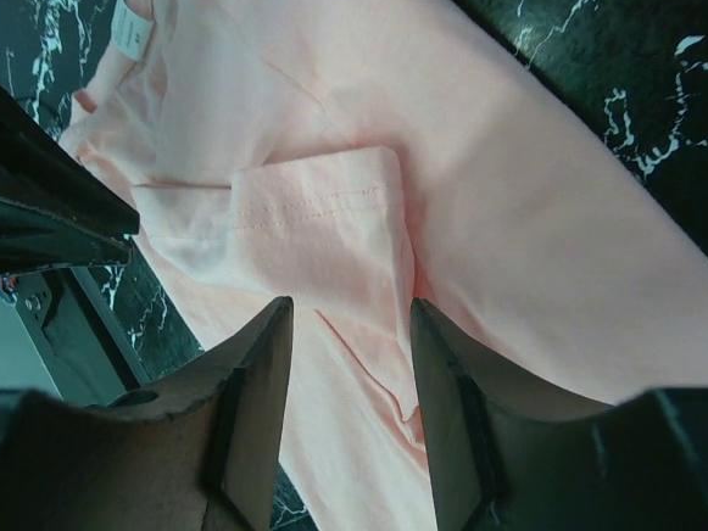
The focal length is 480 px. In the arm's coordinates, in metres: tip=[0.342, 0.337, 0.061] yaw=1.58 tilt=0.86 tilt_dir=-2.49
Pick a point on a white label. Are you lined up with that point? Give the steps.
White label: pixel (133, 28)
Spot straight below the gripper: (406, 278)
Gap right in the picture ≈ -0.171 m
Gap up in the picture ≈ 0.111 m
Picture right, in the arm's axes = (cos(yaw), sin(yaw)) = (cos(1.58), sin(1.58)) = (-0.009, 1.000)
Picture up, in the arm's axes = (-sin(yaw), cos(yaw)) = (-1.000, -0.009)
Move = gap right × picture right + gap up × picture up = -0.171 × (-0.009, 1.000) + 0.111 × (-1.000, -0.009) = (-0.109, -0.172) m
Goal = tip + move = (0.342, 0.337) + (-0.109, -0.172) = (0.233, 0.165) m
Distance to move = √((-0.109)² + (-0.172)²) = 0.204 m
Lined up (within 0.02 m)? 0.204 ≥ 0.02, so no
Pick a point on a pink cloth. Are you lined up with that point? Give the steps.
Pink cloth: pixel (319, 138)
Spot straight below the gripper: (406, 278)
Gap right in the picture ≈ -0.044 m
Gap up in the picture ≈ 0.051 m
Picture right, in the arm's axes = (cos(yaw), sin(yaw)) = (cos(1.58), sin(1.58)) = (-0.009, 1.000)
Picture up, in the arm's axes = (-sin(yaw), cos(yaw)) = (-1.000, -0.009)
Move = gap right × picture right + gap up × picture up = -0.044 × (-0.009, 1.000) + 0.051 × (-1.000, -0.009) = (-0.051, -0.044) m
Goal = tip + move = (0.342, 0.337) + (-0.051, -0.044) = (0.291, 0.293) m
Distance to move = √((-0.051)² + (-0.044)²) = 0.067 m
Lined up (within 0.02 m)? 0.067 ≥ 0.02, so no
